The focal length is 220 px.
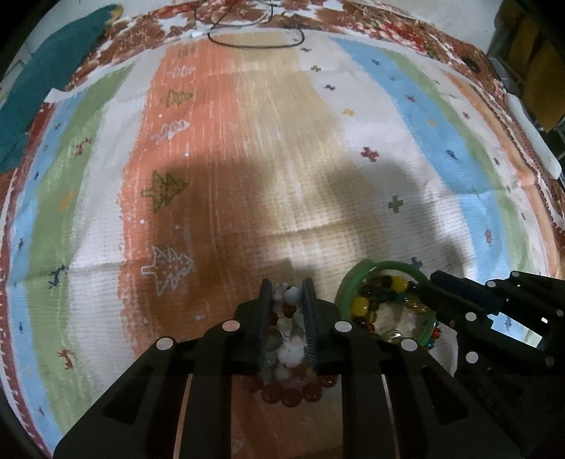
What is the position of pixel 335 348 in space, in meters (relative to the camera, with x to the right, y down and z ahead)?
(0.018, 0.041, 0.069)

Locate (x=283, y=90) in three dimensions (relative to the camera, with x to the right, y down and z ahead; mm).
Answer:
(-3, -163, 210)

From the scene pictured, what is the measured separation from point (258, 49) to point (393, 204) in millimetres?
300

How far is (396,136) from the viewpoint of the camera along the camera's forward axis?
20.4cm

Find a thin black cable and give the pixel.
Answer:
(247, 47)

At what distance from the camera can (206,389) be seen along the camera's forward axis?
0.152 ft

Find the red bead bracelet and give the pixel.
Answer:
(290,392)

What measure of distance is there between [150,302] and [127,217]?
7.2cm

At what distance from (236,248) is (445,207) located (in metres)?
0.20

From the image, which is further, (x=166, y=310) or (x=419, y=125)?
(x=419, y=125)

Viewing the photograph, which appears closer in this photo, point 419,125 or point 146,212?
point 146,212

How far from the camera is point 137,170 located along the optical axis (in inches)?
6.14

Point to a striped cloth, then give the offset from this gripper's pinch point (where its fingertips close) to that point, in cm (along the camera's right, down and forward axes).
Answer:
(268, 148), offset (-1.5, -10.8, 4.8)

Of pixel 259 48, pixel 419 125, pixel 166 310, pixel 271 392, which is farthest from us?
pixel 259 48

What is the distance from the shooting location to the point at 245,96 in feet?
0.66

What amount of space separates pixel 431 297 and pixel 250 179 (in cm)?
15.7

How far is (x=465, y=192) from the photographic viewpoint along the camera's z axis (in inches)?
7.38

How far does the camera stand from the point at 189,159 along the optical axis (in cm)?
16.7

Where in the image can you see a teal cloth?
(46, 85)

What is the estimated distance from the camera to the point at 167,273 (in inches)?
5.27

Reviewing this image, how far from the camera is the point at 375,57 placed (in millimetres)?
290
